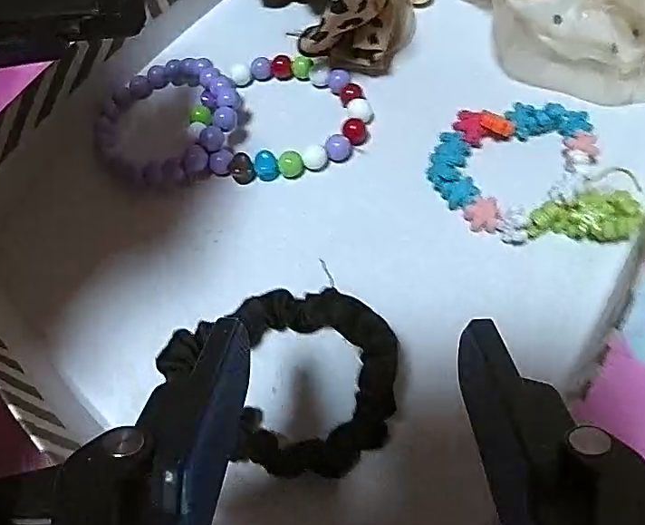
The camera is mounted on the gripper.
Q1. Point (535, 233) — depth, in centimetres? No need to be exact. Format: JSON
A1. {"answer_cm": 17}

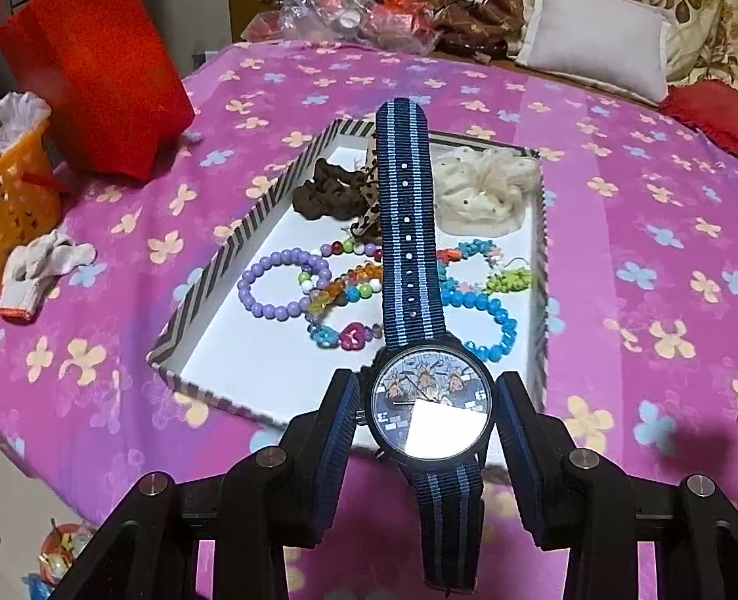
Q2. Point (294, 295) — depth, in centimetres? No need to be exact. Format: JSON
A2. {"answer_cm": 29}

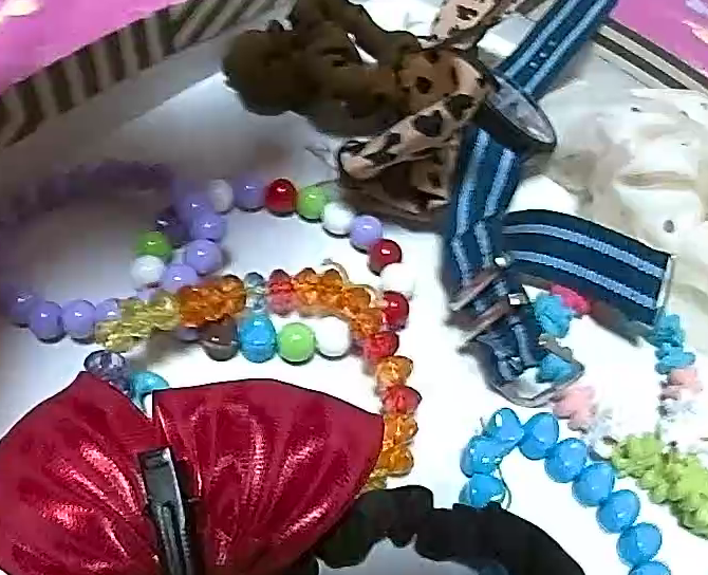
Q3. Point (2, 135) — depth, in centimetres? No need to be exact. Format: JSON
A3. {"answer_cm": 17}

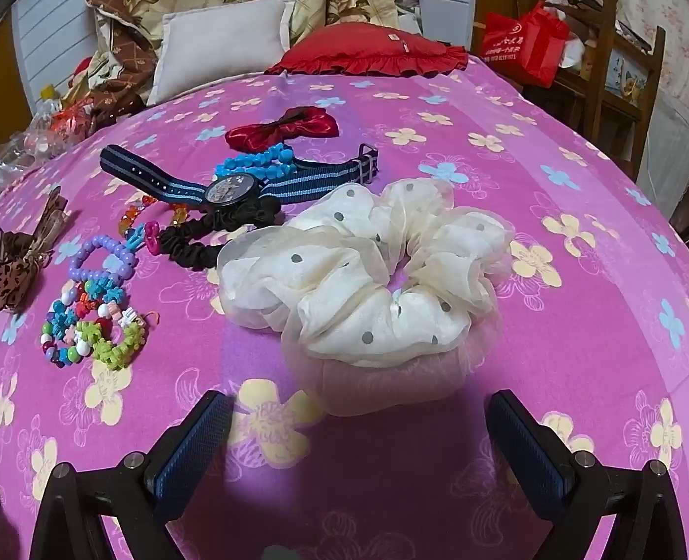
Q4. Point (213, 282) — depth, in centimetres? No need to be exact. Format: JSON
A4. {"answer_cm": 15}

